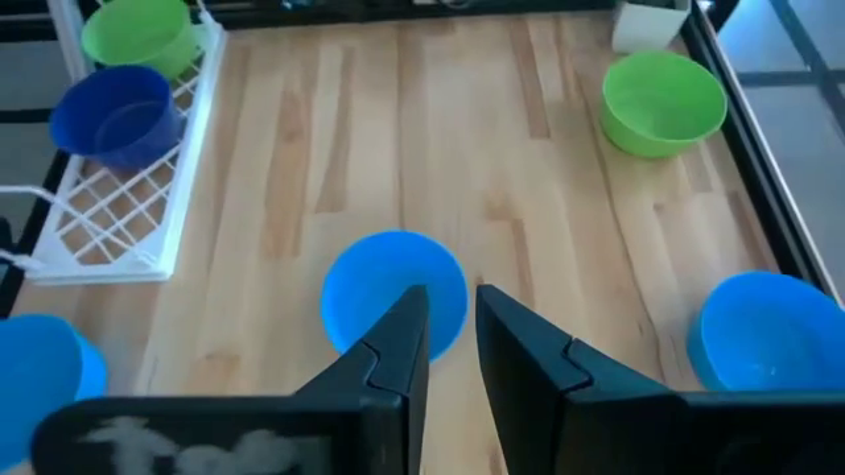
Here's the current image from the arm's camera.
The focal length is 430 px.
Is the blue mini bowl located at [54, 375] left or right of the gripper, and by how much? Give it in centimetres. Left by 32.7 cm
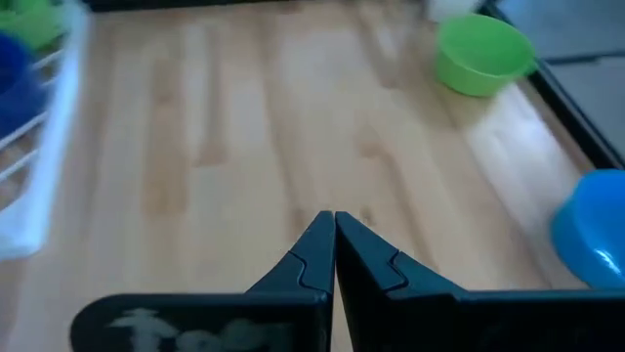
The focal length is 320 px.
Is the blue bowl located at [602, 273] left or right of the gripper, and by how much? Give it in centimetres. Right by 23.5 cm
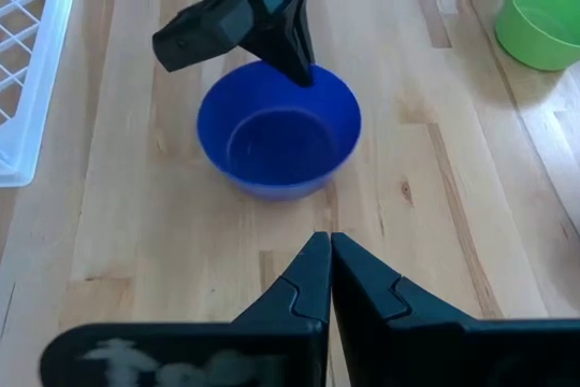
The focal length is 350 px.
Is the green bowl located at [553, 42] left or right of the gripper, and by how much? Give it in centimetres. Right by 23.1 cm
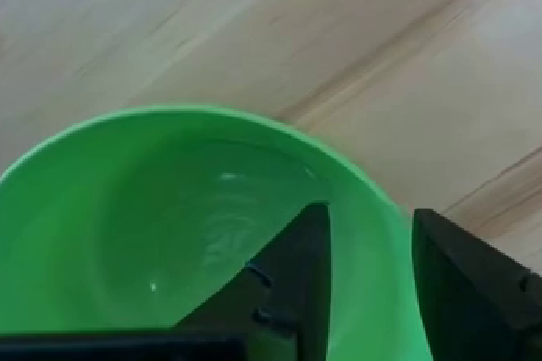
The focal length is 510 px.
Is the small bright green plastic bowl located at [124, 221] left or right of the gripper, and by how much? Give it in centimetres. Left by 7.4 cm
